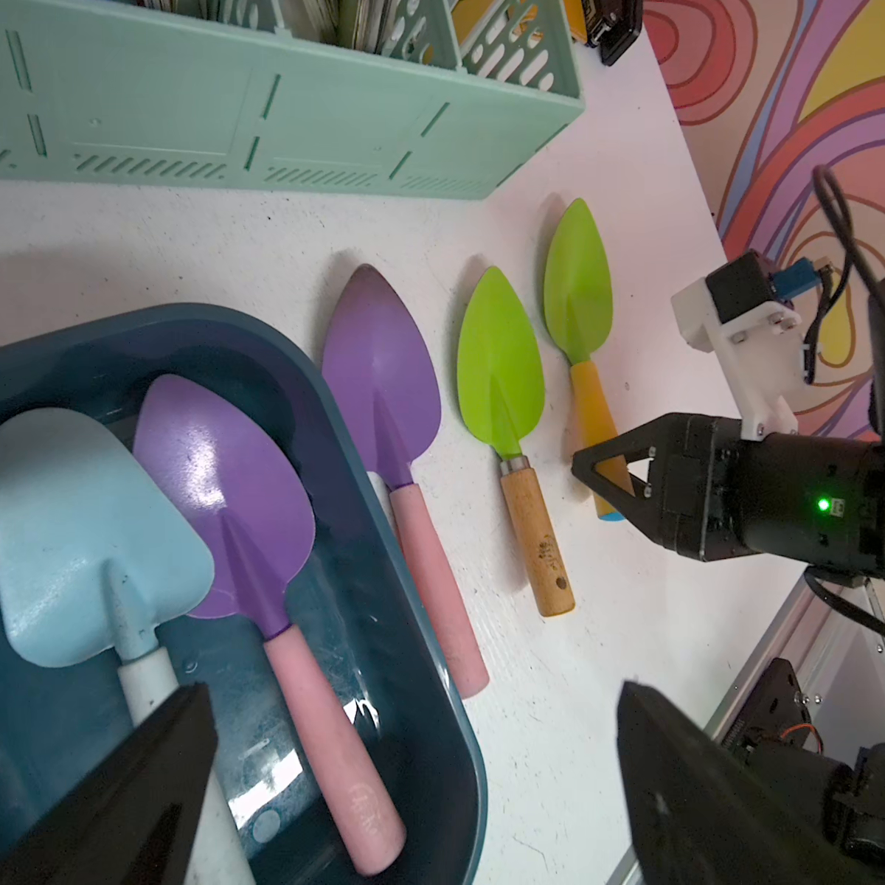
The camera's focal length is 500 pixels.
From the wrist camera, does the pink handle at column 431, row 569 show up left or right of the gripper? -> right
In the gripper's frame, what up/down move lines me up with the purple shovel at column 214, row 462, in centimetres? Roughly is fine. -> down: 2 centimetres
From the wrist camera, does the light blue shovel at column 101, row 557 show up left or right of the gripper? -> left
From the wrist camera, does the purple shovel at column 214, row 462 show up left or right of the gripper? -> left
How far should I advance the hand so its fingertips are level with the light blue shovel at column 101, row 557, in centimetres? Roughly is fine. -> roughly 9 centimetres
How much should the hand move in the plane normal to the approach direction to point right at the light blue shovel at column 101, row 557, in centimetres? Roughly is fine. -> left: 12 centimetres and down: 4 centimetres
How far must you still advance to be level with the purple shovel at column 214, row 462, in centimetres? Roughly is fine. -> roughly 13 centimetres
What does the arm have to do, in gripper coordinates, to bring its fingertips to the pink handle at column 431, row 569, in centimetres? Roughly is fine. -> right: 1 centimetre, down: 9 centimetres and forward: 14 centimetres
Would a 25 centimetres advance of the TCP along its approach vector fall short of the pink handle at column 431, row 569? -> no
